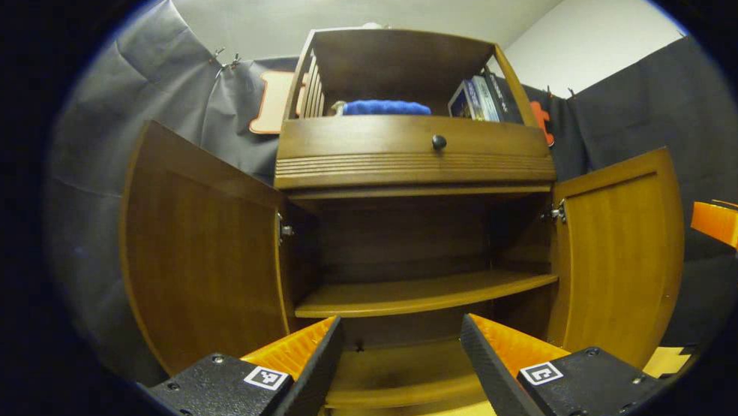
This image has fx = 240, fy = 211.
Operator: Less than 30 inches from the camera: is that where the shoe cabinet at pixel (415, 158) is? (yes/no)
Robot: yes
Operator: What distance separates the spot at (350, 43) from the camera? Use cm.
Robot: 55.0 centimeters
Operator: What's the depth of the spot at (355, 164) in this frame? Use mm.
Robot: 379 millimeters
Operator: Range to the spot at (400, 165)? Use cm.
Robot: 38.0 centimeters
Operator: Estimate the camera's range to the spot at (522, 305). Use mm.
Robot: 505 millimeters
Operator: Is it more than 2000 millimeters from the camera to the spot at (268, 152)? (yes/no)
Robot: no
